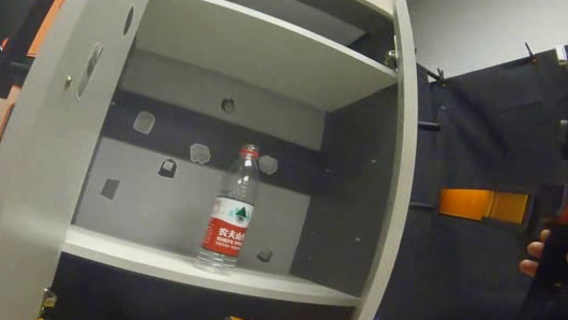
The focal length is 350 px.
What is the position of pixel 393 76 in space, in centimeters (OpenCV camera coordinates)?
(22.3, -16.9, 62.2)

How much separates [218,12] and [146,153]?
0.346 metres

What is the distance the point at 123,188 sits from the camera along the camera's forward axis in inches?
24.45

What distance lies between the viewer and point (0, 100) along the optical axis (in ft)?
1.978

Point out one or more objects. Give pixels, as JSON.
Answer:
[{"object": "cabinet shelf", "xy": [193, 270]}]

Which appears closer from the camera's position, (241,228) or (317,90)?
(241,228)

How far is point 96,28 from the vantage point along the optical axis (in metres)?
0.213

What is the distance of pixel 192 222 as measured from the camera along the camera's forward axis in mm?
678

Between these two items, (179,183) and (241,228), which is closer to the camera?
(241,228)

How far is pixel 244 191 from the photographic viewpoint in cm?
51.2

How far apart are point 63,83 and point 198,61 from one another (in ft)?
1.823

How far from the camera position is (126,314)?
0.566 m

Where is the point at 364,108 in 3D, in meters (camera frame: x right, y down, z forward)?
(0.178, -0.116, 0.712)

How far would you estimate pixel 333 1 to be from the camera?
655mm

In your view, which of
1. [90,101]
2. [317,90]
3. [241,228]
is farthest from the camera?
[317,90]

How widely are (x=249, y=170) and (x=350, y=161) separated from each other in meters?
0.262

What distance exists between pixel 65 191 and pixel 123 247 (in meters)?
0.211

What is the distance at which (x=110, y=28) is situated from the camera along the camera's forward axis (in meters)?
0.260
